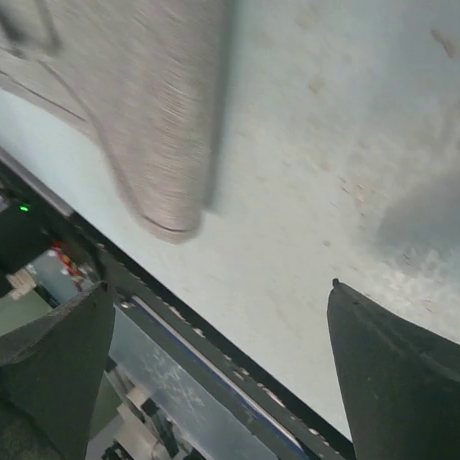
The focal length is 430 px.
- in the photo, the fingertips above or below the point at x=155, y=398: above
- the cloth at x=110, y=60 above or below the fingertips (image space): above
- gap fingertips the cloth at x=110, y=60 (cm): 11
